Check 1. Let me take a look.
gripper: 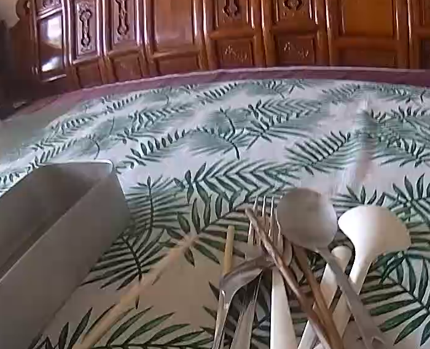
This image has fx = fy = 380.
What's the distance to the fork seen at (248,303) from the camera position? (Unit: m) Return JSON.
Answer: {"value_m": 0.225}
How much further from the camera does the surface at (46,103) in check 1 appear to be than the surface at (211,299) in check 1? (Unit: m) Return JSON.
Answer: {"value_m": 1.382}
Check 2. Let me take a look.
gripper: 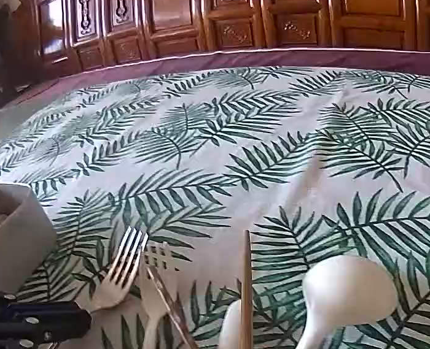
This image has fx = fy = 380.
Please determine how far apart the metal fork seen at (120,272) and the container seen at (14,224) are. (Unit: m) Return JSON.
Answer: {"value_m": 0.098}
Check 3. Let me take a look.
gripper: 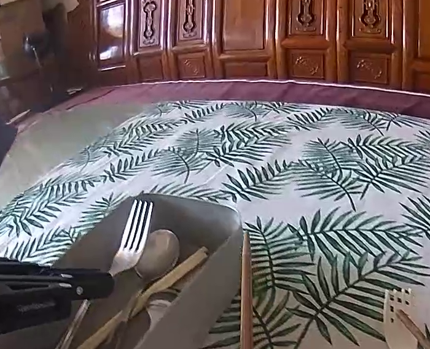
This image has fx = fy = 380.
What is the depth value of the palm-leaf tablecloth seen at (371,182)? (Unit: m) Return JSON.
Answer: {"value_m": 0.407}
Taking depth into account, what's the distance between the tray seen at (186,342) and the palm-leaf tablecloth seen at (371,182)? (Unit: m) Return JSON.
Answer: {"value_m": 0.285}
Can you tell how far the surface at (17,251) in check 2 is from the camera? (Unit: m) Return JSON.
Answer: {"value_m": 0.273}
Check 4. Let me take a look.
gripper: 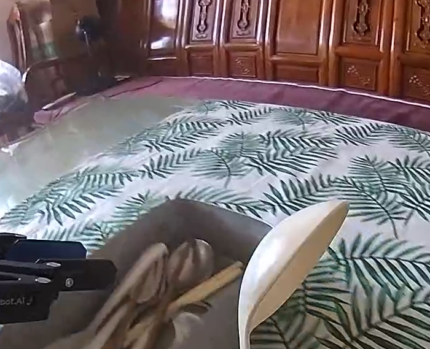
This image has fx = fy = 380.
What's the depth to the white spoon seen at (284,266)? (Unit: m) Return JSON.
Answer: {"value_m": 0.120}
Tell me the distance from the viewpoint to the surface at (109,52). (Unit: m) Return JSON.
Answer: {"value_m": 1.934}
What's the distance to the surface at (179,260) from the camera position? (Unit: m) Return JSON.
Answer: {"value_m": 0.317}
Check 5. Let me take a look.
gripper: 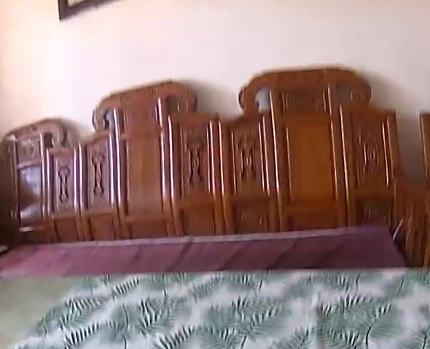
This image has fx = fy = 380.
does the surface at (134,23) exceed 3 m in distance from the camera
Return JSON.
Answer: {"value": false}
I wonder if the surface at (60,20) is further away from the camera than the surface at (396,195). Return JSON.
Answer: {"value": true}
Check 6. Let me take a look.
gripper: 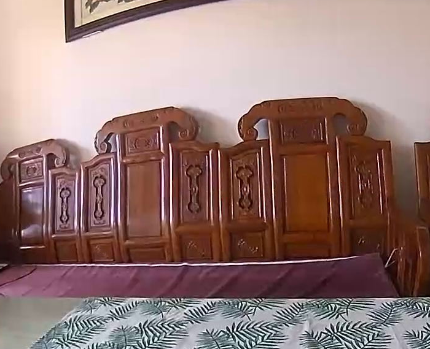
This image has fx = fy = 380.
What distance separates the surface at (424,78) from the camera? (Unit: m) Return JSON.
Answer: {"value_m": 1.401}
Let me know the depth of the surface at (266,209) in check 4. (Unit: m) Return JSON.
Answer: {"value_m": 0.401}
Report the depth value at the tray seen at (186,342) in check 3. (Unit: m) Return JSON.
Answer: {"value_m": 0.230}
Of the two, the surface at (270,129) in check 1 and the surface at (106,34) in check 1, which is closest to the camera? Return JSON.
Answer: {"value": "surface at (270,129) in check 1"}
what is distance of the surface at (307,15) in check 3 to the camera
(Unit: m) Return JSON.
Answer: {"value_m": 1.246}
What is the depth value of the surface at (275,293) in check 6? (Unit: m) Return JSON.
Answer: {"value_m": 1.126}
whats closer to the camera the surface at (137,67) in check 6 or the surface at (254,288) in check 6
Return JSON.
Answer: {"value": "surface at (254,288) in check 6"}
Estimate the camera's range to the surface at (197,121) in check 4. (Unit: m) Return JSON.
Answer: {"value_m": 0.701}
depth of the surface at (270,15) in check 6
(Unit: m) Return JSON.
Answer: {"value_m": 1.573}
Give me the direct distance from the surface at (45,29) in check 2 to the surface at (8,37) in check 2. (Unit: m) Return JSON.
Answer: {"value_m": 0.331}
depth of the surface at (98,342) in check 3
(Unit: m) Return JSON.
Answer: {"value_m": 0.258}
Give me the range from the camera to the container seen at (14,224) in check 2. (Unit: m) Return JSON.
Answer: {"value_m": 0.270}
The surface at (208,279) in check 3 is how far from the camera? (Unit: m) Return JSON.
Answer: {"value_m": 0.245}
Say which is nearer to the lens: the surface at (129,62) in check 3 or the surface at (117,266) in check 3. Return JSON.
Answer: {"value": "surface at (117,266) in check 3"}
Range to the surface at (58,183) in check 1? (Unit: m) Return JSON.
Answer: {"value_m": 0.372}
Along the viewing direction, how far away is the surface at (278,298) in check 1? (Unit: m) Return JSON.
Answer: {"value_m": 0.198}
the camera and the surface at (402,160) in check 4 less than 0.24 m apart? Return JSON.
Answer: {"value": false}
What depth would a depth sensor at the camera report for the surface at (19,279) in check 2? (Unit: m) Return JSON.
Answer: {"value_m": 0.275}
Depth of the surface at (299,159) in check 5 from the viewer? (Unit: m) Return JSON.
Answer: {"value_m": 1.471}
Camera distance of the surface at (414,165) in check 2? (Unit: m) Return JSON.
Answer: {"value_m": 0.302}
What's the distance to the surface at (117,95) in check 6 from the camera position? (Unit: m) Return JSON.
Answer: {"value_m": 1.804}
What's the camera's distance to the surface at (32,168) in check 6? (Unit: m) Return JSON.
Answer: {"value_m": 1.941}
